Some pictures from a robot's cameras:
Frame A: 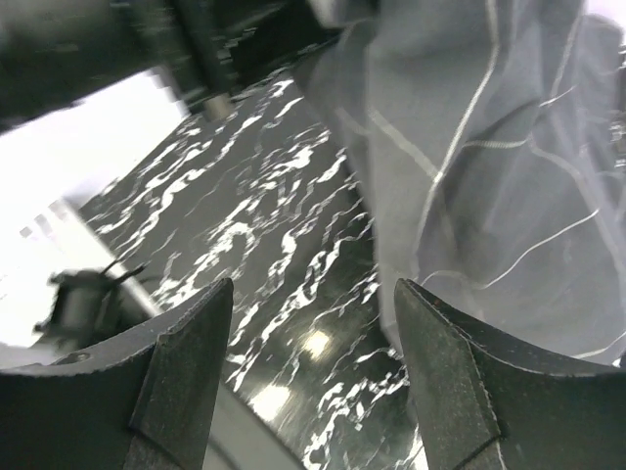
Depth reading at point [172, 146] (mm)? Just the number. 641
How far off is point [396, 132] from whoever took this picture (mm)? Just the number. 174
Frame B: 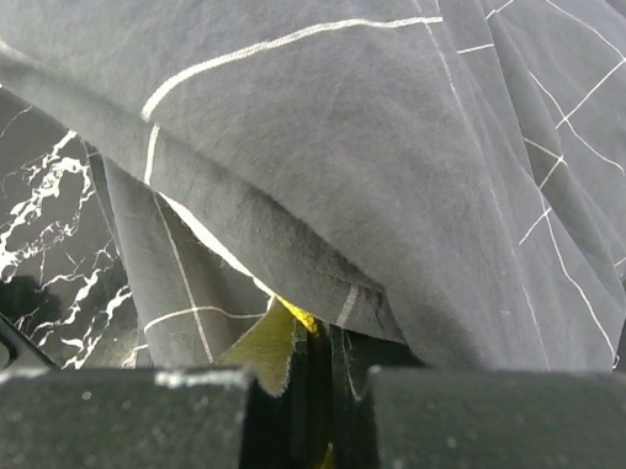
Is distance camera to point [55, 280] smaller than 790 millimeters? Yes.
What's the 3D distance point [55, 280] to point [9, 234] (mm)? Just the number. 71
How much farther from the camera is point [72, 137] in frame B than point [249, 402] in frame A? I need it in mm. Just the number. 68
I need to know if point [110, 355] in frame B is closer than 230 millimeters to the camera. No.
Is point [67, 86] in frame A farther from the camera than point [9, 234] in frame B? No.
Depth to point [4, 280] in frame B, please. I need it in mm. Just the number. 479
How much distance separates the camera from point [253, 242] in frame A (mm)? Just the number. 528
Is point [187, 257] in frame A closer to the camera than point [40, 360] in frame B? No.
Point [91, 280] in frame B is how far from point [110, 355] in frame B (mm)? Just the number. 74
